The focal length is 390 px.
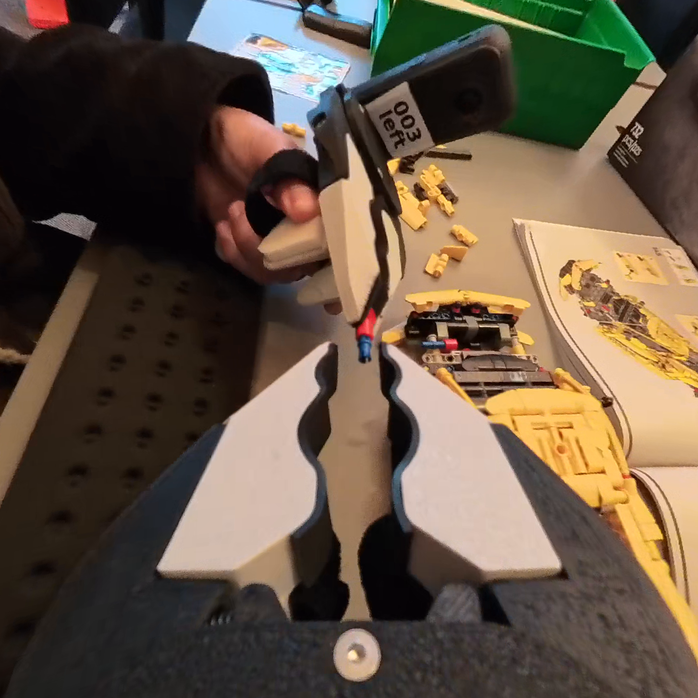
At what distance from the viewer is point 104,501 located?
0.18 meters

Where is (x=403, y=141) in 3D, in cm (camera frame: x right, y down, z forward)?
(3.6, -12.9, 26.1)

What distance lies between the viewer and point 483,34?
0.700ft

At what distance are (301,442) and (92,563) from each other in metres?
0.04

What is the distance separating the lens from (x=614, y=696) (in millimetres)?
40

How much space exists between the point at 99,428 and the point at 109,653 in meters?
0.17

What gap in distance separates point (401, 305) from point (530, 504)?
25.4 centimetres

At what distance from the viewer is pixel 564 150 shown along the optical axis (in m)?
0.51

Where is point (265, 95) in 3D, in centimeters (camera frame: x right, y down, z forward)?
(-5.3, -16.2, 27.4)

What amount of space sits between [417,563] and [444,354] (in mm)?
201

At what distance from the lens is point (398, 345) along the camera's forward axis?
292mm

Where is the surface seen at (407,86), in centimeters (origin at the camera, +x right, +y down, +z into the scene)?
(3.4, -14.5, 23.5)

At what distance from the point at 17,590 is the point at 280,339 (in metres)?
0.18

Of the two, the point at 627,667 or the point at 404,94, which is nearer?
the point at 627,667

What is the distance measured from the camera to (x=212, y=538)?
66mm

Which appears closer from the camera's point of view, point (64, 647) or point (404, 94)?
point (64, 647)

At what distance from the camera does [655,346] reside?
314 mm

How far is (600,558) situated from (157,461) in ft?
0.64

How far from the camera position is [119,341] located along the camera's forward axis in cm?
22.9

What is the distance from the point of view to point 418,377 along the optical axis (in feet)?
0.37
